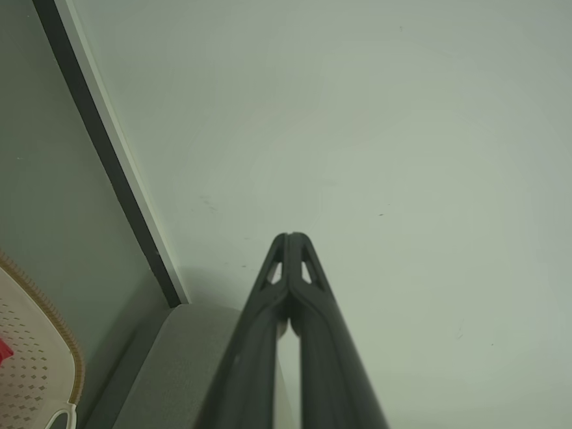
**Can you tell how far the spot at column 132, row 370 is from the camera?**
Maybe 65.6 cm.

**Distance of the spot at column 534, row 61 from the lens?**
Somewhere near 53.1 cm.

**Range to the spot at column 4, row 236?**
Estimated at 47.9 cm.

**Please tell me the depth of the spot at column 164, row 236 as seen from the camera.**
Roughly 75.5 cm from the viewpoint.

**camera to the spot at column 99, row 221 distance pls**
I'd estimate 69.9 cm.

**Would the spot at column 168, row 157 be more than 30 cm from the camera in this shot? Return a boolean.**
true

